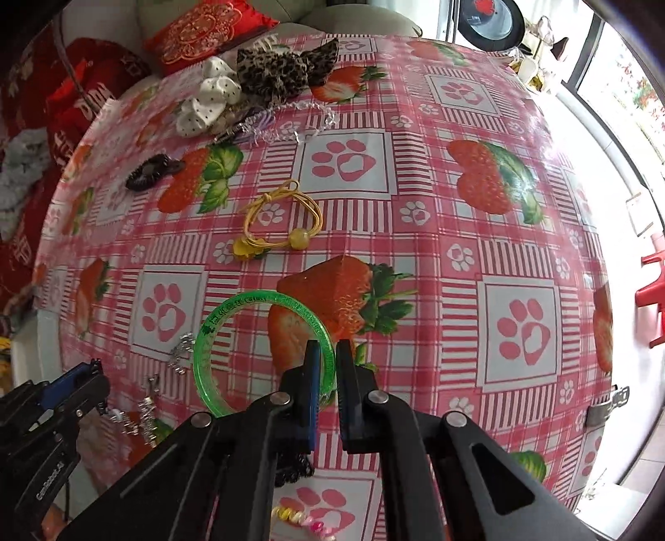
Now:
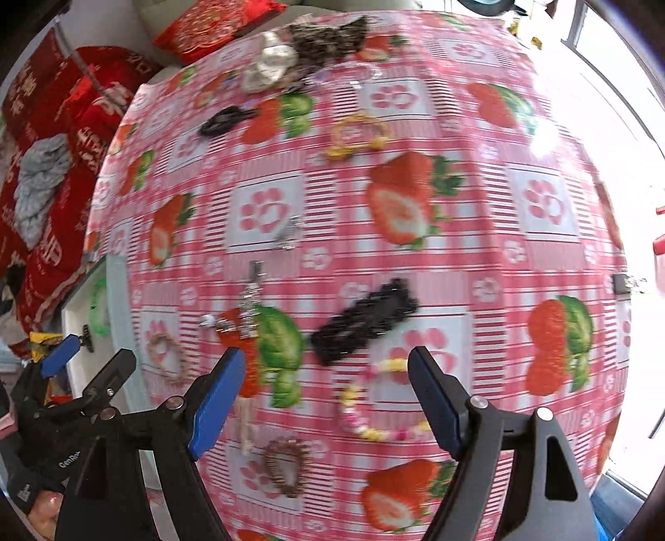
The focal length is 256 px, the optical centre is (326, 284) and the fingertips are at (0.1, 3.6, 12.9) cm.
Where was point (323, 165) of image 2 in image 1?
[229, 263]
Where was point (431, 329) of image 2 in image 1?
[330, 490]
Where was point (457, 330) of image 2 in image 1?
[362, 494]
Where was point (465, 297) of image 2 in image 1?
[376, 463]
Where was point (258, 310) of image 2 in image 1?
[154, 425]
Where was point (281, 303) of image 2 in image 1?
[173, 423]
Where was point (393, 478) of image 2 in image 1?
out of view
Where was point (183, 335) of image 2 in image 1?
[101, 422]
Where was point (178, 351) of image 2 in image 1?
[98, 431]
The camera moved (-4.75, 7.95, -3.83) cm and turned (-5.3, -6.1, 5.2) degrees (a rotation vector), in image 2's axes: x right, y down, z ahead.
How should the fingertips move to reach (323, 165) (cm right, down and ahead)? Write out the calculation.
Same point in image 1: (229, 263)
Lens distortion: too large to triangulate
Depth: about 20.7 cm
Right of the camera: about -0.2 cm
Down from the camera: about -10.3 cm
Offset = (right, down, depth) - fingertips = (-0.2, -10.3, 20.7) - (0.1, 3.6, 12.9) = (-0.3, -13.9, 7.8) cm
Is that point where the fingertips would close? no
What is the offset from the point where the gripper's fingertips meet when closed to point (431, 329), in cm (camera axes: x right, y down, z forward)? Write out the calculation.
Same point in image 1: (330, 490)
Lens distortion: too large to triangulate
Depth: about 16.4 cm
Right of the camera: about 7.3 cm
Down from the camera: about 3.1 cm
Offset = (right, down, depth) - fingertips = (7.3, 3.1, 16.4) - (0.1, 3.6, 12.9) = (7.2, -0.5, 3.5) cm
Is that point where the fingertips would close? no
